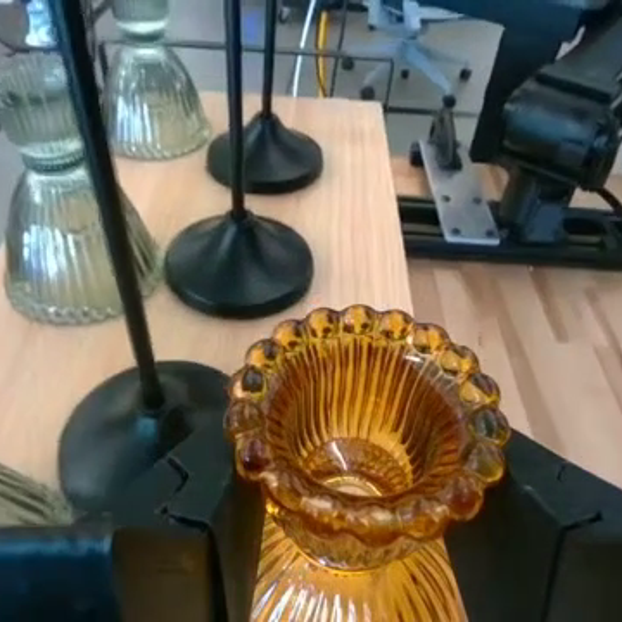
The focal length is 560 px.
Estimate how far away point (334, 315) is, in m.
0.095
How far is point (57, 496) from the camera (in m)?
0.176
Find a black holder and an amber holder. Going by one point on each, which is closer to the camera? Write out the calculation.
Black holder: at (128, 424), depth ≈ 17.5 cm
Amber holder: at (365, 432), depth ≈ 10.0 cm
Depths: 10.0 < 17.5
Closer to the camera: amber holder
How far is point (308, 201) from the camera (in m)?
0.309
